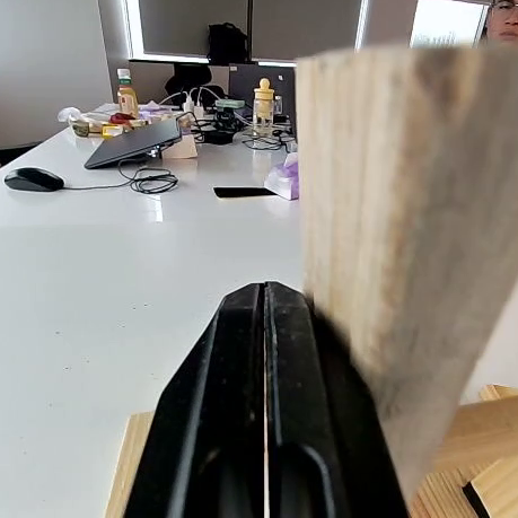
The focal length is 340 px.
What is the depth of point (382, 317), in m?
0.06
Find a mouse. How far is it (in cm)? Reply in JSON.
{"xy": [38, 180], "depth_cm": 66.1}
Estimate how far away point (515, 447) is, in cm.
11.0
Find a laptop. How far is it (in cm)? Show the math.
Location: (132, 146)
Endpoints: (87, 161), (179, 130)
Apparent span = sqrt((179 - 87)^2 + (161 - 130)^2) = 97 px
True span: about 23.7 cm
Depth = focal length * true span / apparent span = 340 * 23.7 / 97 = 83.1 cm
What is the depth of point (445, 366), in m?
0.07
